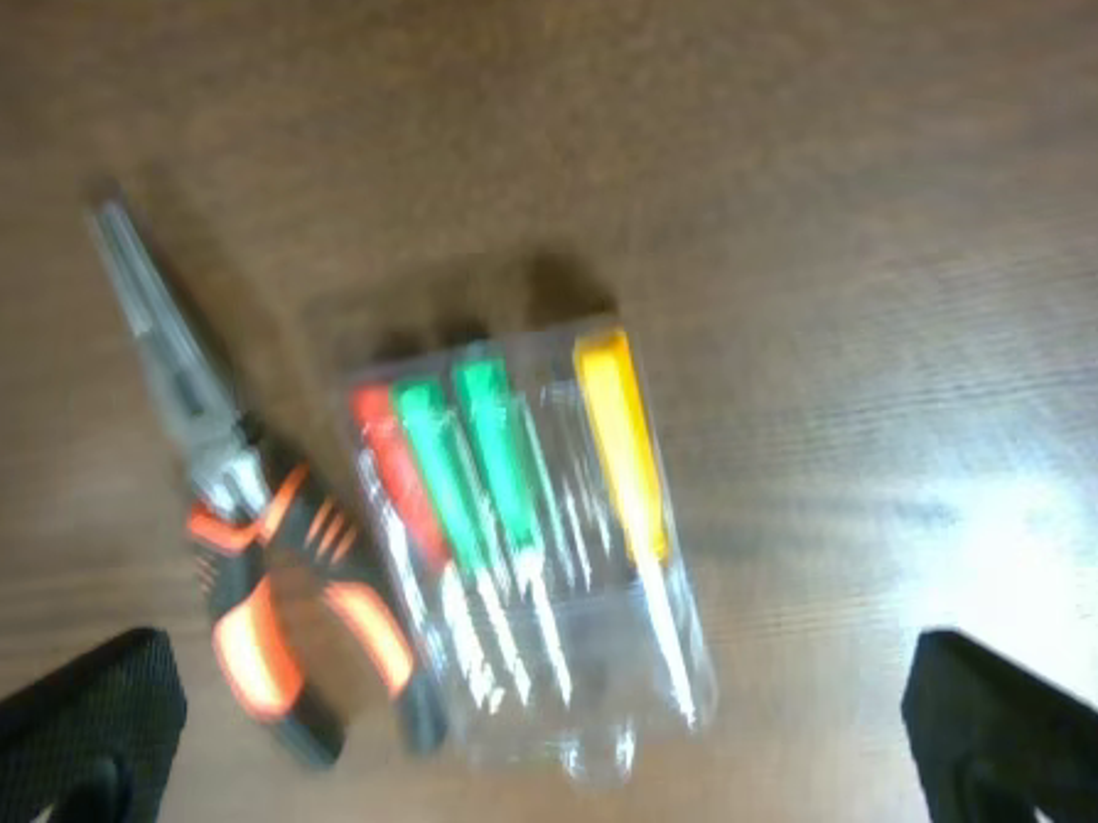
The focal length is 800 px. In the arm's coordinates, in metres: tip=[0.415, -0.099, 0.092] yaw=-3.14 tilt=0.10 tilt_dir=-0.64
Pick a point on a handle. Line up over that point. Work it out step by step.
Handle: pixel (276, 696)
Going straight down, the gripper lands at: (575, 374)
Offset right in the image ≈ -0.080 m
Offset up in the image ≈ -0.096 m
Image right, in the arm's axes = (cos(yaw), sin(yaw)) = (cos(-3.14), sin(-3.14)) = (-1.000, -0.002)
Image up, in the arm's axes = (-sin(yaw), cos(yaw)) = (0.002, -1.000)
Move = offset right × image right + offset up × image up = -0.080 × (-1.000, -0.002) + (-0.096) × (0.002, -1.000) = (0.080, 0.096) m
New position = tip + move = (0.415, -0.099) + (0.080, 0.096) = (0.495, -0.003) m
Distance to move = √(0.080² + 0.096²) = 0.125 m
Lined up to begin with (within 0.02 m)? 0.125 ≥ 0.02, so no
